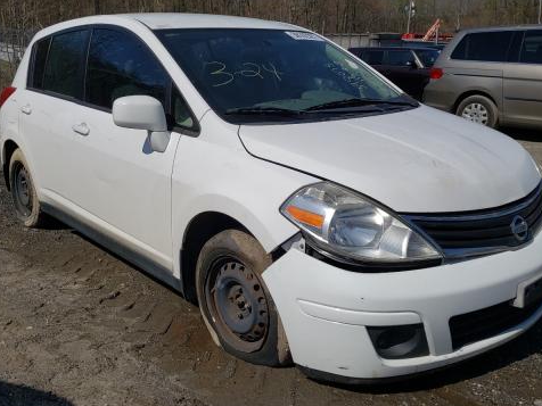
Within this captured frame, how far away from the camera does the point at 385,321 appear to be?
8.01 feet

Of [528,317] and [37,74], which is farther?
[37,74]

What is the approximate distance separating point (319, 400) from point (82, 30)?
10.3ft

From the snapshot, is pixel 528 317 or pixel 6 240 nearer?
pixel 528 317

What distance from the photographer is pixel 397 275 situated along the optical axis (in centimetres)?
247

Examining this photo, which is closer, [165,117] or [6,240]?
[165,117]

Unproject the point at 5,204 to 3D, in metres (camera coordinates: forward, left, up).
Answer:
(6.17, 2.72, -0.01)

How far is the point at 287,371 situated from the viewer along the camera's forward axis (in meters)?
3.01

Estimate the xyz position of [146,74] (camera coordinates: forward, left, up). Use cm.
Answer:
(359, 74, 76)

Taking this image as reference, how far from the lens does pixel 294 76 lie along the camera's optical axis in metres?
3.70

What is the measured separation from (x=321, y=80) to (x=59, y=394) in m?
2.35

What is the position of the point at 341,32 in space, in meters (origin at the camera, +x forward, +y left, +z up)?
(52.84, -6.16, 14.99)

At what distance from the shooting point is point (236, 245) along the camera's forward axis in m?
2.88

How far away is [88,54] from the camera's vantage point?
4240 millimetres

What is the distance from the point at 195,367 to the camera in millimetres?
3116

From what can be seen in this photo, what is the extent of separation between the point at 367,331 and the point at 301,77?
5.97ft

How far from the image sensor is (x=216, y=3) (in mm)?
39555

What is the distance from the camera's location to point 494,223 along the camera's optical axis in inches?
106

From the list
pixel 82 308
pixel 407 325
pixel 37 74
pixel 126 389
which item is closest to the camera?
pixel 407 325

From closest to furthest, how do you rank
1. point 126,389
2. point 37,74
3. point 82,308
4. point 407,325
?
1. point 407,325
2. point 126,389
3. point 82,308
4. point 37,74

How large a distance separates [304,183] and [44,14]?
21.3m

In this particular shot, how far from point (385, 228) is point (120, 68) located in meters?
2.20

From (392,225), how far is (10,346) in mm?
2237
